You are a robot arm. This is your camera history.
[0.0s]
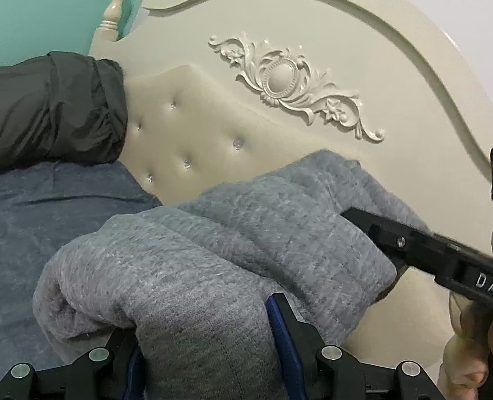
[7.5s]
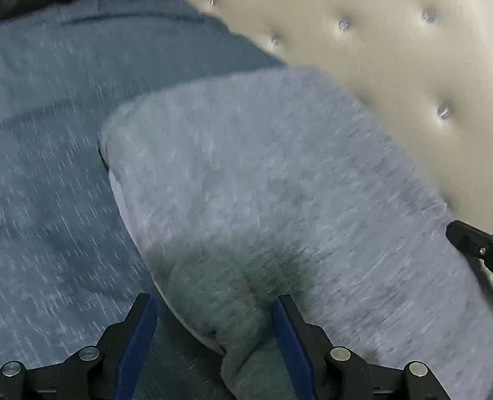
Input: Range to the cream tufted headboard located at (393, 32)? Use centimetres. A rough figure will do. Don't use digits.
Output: Thirty-one centimetres.
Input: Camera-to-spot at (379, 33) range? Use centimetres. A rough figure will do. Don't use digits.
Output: Thirty-three centimetres.
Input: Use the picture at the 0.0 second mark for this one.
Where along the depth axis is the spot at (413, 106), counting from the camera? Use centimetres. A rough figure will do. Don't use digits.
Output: Thirty-five centimetres.
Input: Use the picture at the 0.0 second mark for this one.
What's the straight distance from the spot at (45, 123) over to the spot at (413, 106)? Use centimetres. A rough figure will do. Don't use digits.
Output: Seventy-six centimetres.
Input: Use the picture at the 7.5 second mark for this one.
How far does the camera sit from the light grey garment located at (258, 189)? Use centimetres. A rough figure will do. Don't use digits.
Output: Sixteen centimetres.
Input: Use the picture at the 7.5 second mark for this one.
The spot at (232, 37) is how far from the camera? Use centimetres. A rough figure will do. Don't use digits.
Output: Forty-eight centimetres.
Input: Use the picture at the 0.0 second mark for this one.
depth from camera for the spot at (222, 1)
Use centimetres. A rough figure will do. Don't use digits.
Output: Fifty centimetres.
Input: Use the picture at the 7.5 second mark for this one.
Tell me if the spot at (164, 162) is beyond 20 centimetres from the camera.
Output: No.
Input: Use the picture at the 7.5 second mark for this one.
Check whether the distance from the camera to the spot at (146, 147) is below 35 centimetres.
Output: Yes.
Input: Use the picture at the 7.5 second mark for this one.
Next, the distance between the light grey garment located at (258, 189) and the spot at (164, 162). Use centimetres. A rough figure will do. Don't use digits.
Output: Six centimetres.
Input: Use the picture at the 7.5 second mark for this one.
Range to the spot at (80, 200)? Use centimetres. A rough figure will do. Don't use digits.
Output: Twenty-two centimetres.
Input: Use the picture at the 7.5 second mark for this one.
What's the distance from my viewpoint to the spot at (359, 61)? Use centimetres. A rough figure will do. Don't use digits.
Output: Thirty-seven centimetres.
